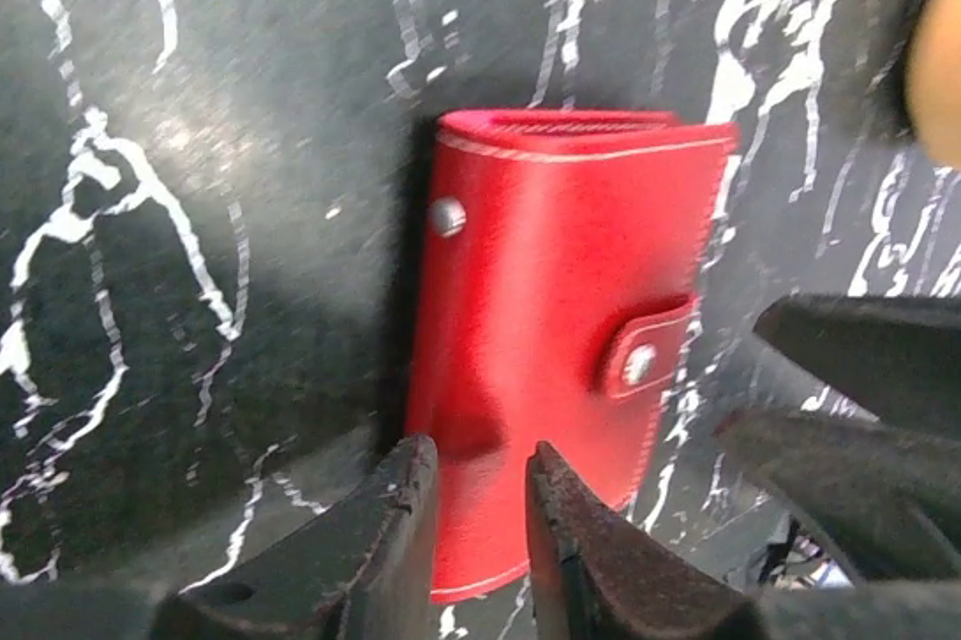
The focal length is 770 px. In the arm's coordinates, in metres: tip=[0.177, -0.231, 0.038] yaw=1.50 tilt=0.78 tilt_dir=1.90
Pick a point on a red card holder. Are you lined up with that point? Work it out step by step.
Red card holder: at (572, 193)
Going straight down, the gripper lands at: (466, 438)
Gap right in the picture ≈ 0.022 m
Gap up in the picture ≈ 0.047 m
Picture right, in the arm's axes = (cos(yaw), sin(yaw)) = (cos(1.50), sin(1.50)) = (0.071, 0.997)
Picture up, in the arm's axes = (-sin(yaw), cos(yaw)) = (-0.997, 0.071)
Move = gap right × picture right + gap up × picture up = 0.022 × (0.071, 0.997) + 0.047 × (-0.997, 0.071) = (-0.045, 0.025) m
Target = tip + move = (0.177, -0.231) + (-0.045, 0.025) = (0.132, -0.206) m
Distance to move = √((-0.045)² + 0.025²) = 0.051 m
Lined up (within 0.02 m)? 0.051 ≥ 0.02, so no
